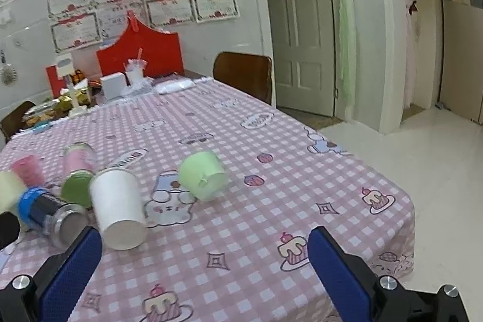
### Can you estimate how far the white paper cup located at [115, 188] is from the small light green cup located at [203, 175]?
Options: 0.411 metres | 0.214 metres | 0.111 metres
0.111 metres

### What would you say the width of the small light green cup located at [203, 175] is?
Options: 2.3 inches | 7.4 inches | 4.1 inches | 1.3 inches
2.3 inches

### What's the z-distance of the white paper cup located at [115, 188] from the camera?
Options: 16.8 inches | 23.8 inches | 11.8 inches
11.8 inches

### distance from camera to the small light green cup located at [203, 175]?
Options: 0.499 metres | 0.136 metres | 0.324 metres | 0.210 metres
0.324 metres

